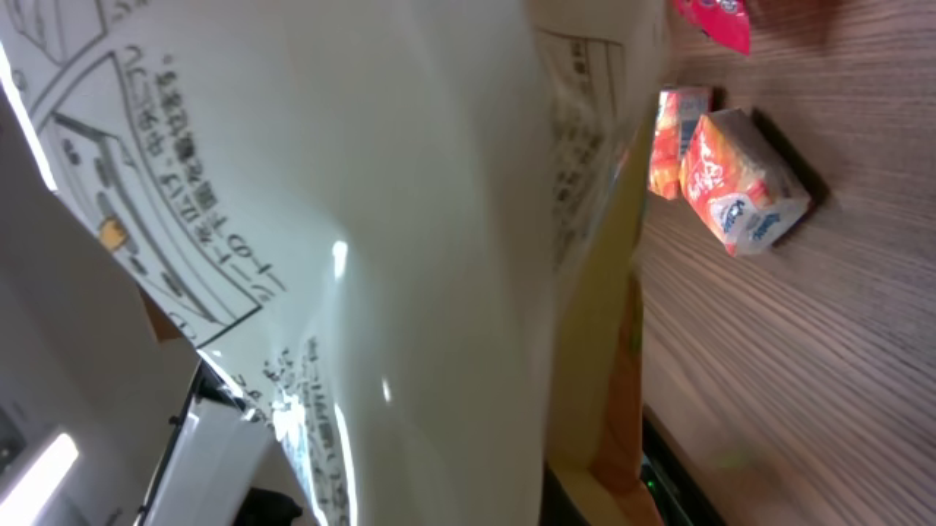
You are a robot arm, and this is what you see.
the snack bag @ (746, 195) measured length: 7.5 centimetres
